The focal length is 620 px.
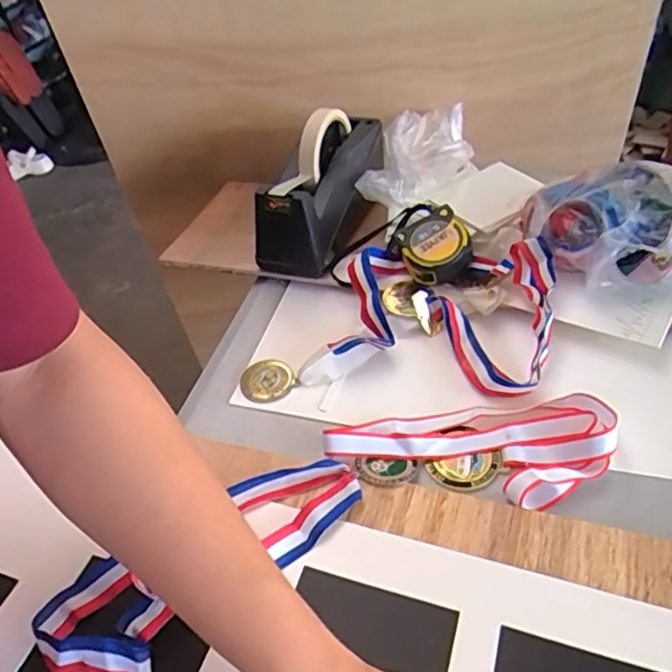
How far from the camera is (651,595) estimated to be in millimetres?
389

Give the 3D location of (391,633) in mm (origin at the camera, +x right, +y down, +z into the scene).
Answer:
(35, 189, 390)

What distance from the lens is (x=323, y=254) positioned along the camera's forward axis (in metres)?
0.63

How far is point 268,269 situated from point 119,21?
34.6cm

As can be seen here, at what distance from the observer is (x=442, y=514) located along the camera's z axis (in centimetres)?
44.5

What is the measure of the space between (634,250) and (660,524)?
240 millimetres

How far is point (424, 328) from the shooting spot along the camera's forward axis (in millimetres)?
594

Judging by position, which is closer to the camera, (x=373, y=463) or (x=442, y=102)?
(x=373, y=463)

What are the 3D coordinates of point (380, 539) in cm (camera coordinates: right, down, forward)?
(3.1, 14.2, 43.1)

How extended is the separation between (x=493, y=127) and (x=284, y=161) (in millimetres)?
288

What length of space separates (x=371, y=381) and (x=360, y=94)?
433 mm

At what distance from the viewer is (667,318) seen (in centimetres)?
55.3

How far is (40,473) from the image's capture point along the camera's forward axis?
0.33 metres

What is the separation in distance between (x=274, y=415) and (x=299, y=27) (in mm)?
498

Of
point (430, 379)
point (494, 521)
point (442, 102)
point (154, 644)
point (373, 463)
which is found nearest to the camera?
point (154, 644)

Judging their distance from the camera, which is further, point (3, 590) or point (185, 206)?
point (185, 206)

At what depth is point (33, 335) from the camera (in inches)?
12.06

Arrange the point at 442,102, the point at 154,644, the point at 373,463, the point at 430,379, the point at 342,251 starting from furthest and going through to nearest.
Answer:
the point at 442,102
the point at 342,251
the point at 430,379
the point at 373,463
the point at 154,644

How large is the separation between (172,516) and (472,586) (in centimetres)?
20.8

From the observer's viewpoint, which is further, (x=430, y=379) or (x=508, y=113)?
(x=508, y=113)

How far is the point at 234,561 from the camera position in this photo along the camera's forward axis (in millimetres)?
298

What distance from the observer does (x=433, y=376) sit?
1.815 feet

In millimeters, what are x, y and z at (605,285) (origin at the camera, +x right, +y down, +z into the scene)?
(250, -47, 572)
